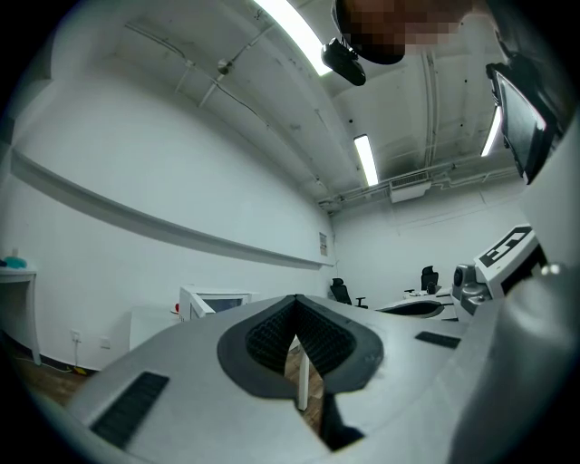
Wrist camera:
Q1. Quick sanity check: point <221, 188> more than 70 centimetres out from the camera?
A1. yes

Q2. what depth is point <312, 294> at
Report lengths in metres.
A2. Roughly 2.563 metres.

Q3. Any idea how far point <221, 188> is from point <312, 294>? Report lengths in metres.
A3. Looks like 2.409 metres.

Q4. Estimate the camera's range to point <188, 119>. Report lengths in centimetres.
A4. I'd estimate 103.8 centimetres.

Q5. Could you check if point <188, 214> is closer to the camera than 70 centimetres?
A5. no

